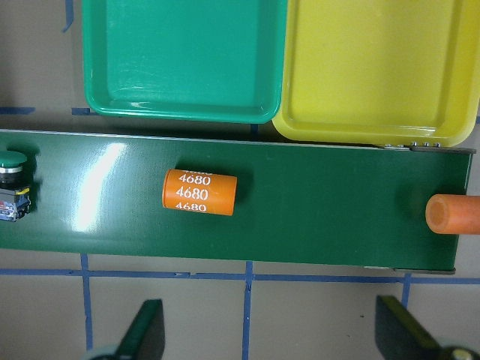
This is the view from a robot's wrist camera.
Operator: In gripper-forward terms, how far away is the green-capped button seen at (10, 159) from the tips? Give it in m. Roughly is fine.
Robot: 0.25 metres
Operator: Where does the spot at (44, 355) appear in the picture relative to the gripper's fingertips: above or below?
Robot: below
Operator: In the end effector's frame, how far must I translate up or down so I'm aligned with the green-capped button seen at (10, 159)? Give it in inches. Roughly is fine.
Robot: up: 2 inches
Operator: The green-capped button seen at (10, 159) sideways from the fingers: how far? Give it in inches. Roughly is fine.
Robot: left: 11 inches
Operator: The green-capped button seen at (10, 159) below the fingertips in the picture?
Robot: no
